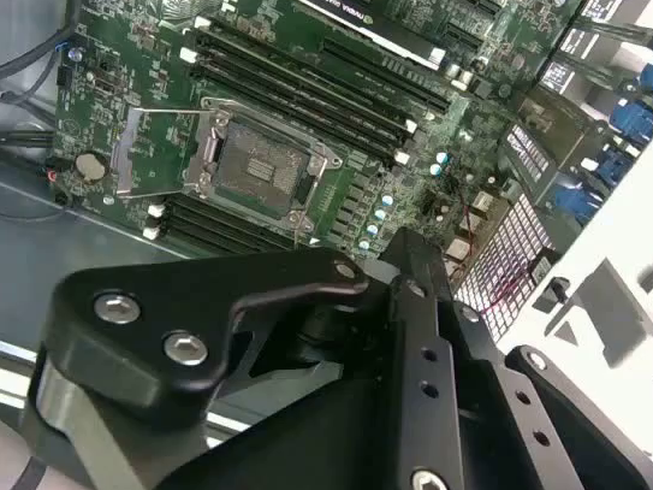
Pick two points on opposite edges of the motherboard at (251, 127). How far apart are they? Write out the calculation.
Actual span ≈ 31.7 cm
Opposite edges: (57, 127), (508, 127)
Span in pixels = 508 − 57 = 451 px
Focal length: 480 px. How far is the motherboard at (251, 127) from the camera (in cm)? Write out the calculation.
Depth = focal length × actual span ÷ span in pixels = 480 × 31.7 ÷ 451 = 33.7 cm
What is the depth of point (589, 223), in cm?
19.6
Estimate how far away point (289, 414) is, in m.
0.08
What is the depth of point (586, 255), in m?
0.20
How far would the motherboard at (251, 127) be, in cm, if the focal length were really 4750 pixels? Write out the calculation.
Depth = focal length × actual span ÷ span in pixels = 4750 × 31.7 ÷ 451 = 333.9 cm
